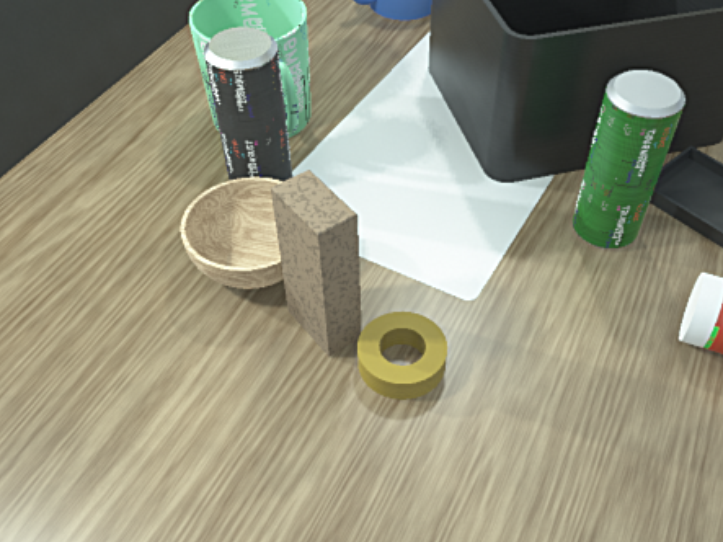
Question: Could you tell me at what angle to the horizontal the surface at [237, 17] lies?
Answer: 89°.

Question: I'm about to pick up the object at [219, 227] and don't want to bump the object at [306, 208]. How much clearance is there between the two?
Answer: 0.8 cm.

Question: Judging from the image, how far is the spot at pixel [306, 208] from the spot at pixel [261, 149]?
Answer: 15.6 cm.

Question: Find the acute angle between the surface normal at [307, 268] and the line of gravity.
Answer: 90°.

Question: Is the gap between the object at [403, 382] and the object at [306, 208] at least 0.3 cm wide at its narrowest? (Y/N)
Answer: Y.

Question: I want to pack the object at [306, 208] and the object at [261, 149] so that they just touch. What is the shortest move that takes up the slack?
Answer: 10.8 cm.

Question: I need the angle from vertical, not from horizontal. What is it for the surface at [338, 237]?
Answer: 0°.

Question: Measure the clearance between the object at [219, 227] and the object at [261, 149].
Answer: 1.5 cm.

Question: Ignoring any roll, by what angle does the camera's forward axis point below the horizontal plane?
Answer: 48°.

